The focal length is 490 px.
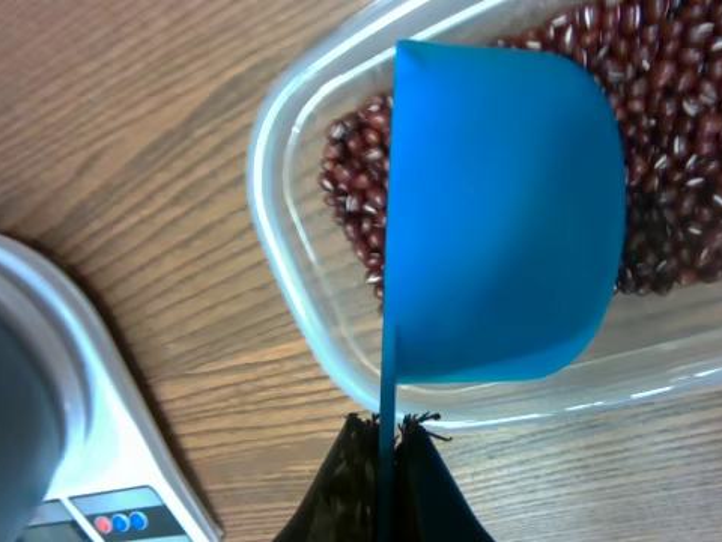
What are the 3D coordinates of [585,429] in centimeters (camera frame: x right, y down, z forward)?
(9.9, 7.0, 20.7)

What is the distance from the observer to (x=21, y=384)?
223 mm

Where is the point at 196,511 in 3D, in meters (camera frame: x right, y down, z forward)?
(-0.092, 0.135, 0.282)

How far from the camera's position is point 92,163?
0.248 meters

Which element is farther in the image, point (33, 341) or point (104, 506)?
point (104, 506)

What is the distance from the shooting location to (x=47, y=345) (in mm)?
242

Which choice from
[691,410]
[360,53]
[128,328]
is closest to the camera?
[360,53]

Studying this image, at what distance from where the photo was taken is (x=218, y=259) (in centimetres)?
24.1

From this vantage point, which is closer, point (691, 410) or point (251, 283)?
point (691, 410)

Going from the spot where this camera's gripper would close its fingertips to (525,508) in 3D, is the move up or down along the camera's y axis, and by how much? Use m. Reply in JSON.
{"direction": "down", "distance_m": 0.079}

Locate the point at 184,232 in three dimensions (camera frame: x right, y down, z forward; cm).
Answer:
(-8.5, -1.9, 24.2)

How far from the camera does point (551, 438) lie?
0.700 ft

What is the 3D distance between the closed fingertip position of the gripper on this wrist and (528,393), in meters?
0.065

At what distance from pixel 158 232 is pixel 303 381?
102 mm

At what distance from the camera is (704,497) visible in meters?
0.199

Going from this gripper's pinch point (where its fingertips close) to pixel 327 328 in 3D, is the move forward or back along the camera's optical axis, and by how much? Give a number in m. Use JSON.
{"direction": "forward", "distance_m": 0.054}

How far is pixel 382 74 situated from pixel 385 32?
19 mm

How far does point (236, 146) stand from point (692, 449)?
0.773ft

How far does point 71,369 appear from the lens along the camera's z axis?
0.250 m

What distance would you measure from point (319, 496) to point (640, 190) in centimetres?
13.3

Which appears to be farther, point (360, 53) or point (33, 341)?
point (33, 341)

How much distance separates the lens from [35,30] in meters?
0.235

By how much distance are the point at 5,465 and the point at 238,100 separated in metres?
0.179

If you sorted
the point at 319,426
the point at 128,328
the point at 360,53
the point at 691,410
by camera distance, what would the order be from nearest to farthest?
the point at 360,53 < the point at 691,410 < the point at 319,426 < the point at 128,328

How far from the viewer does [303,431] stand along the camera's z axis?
25.6 cm

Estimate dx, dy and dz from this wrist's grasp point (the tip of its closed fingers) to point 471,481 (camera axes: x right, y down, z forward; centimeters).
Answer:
(4.7, 6.8, 13.9)

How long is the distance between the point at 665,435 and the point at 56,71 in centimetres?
32.0
